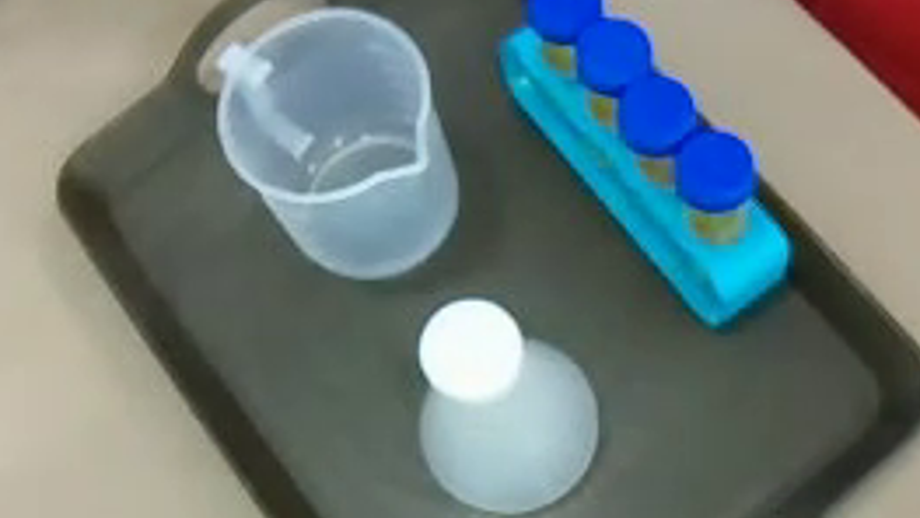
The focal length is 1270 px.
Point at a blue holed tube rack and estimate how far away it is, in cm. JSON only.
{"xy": [673, 180], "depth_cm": 52.3}
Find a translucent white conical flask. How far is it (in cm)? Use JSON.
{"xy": [508, 411], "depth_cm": 51.5}
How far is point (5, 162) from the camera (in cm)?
69.6
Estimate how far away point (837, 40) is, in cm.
72.7
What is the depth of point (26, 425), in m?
0.638
